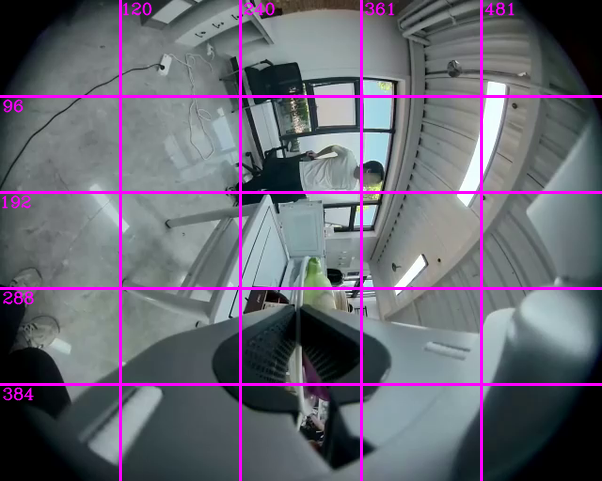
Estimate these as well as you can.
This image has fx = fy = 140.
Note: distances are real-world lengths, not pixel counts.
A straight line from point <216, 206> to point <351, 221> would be 3.34 m long.
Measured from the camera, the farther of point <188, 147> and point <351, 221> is point <351, 221>.
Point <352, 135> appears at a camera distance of 2.25 m.
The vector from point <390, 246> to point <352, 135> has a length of 2.87 m.
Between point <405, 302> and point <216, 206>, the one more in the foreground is point <216, 206>.
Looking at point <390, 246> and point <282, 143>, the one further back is point <390, 246>.
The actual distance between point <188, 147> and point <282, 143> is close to 2.00 m.
